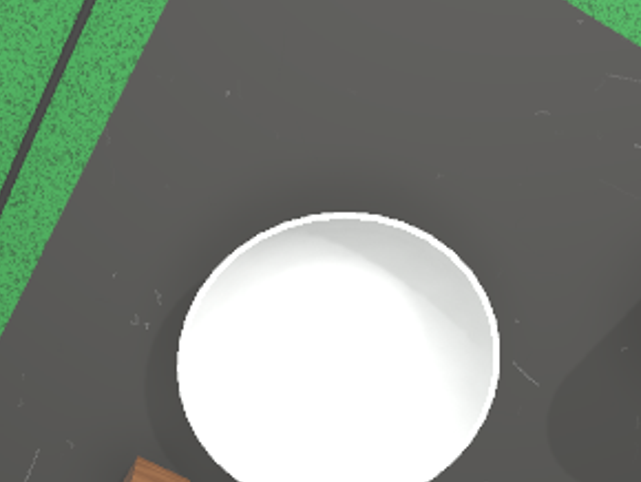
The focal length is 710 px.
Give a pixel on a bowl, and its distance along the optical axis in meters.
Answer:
[339,361], 0.395 meters

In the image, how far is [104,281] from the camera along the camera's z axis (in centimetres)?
37.1

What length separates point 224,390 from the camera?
1.241 feet

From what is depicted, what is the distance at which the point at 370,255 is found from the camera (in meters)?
0.37

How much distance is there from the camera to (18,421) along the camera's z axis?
1.264 feet

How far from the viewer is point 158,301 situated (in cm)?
37.8

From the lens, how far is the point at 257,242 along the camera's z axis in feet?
1.11

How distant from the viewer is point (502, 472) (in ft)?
1.41

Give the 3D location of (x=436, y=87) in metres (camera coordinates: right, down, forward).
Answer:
(0.056, -0.077, 0.367)

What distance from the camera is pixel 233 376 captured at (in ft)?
1.25
